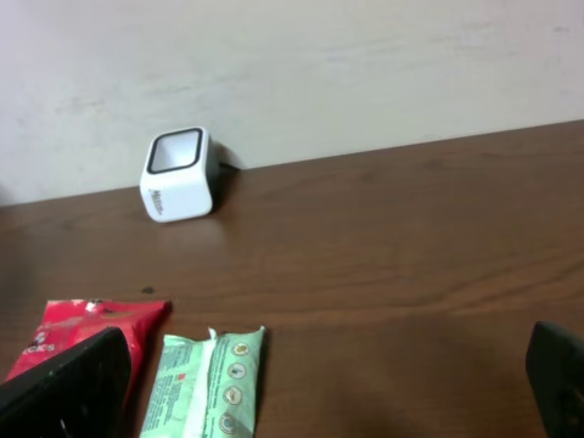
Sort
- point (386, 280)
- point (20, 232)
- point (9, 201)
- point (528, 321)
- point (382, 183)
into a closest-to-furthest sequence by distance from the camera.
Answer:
1. point (528, 321)
2. point (386, 280)
3. point (382, 183)
4. point (20, 232)
5. point (9, 201)

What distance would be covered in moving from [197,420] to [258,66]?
18.09 inches

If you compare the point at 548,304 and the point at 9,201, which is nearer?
the point at 548,304

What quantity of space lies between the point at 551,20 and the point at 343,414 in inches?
21.37

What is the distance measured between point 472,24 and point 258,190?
0.362 meters

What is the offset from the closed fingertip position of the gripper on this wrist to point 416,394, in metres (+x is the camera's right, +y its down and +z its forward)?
(0.075, 0.081, 0.157)

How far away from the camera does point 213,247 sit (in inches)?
18.24

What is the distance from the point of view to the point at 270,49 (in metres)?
0.543

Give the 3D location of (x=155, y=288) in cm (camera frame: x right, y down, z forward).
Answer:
(-14.0, 7.2, 42.0)

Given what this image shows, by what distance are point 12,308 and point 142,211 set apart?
0.652 feet

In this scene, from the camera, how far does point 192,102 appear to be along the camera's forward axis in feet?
1.952

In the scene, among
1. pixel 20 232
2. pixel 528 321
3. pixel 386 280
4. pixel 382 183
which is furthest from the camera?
pixel 20 232

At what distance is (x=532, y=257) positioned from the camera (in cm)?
33.2

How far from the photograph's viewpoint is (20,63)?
59.4cm

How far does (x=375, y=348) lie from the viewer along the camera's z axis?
0.291 m

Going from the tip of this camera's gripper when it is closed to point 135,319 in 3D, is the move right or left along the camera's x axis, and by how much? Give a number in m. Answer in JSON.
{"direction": "left", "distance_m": 0.137}

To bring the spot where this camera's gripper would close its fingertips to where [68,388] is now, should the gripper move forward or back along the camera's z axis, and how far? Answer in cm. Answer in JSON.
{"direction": "back", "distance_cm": 1.9}

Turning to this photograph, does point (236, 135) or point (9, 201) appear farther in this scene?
point (9, 201)

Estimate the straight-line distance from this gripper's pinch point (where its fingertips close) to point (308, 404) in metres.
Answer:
0.193

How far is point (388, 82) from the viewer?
21.57 inches

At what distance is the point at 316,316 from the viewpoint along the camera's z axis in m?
0.333

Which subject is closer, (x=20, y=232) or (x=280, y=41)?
(x=280, y=41)

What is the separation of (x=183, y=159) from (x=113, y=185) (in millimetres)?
221

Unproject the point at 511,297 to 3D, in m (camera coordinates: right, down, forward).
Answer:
(0.174, 0.062, 0.299)

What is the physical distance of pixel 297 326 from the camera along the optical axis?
328 millimetres

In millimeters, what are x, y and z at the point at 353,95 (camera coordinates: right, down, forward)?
(90, -178, 563)

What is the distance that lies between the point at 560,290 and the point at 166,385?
0.303 m
